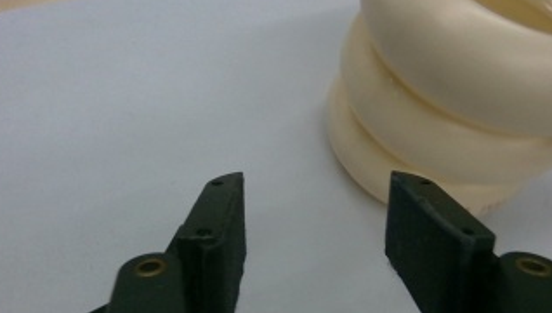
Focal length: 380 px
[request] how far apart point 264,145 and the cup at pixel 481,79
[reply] 110mm.
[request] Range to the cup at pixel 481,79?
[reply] 106mm.
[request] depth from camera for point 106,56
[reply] 219mm.
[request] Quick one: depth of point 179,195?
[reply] 173mm.
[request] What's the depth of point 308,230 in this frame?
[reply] 169mm.
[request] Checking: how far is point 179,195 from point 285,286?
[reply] 63mm.
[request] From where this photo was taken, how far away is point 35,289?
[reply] 145mm.
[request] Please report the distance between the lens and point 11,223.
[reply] 159mm.
